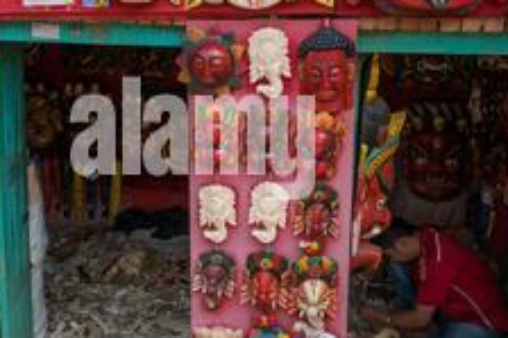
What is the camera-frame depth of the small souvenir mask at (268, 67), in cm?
377.9
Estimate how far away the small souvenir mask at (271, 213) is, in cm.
394.5
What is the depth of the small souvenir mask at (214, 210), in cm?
398.6
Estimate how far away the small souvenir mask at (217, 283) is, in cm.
403.9
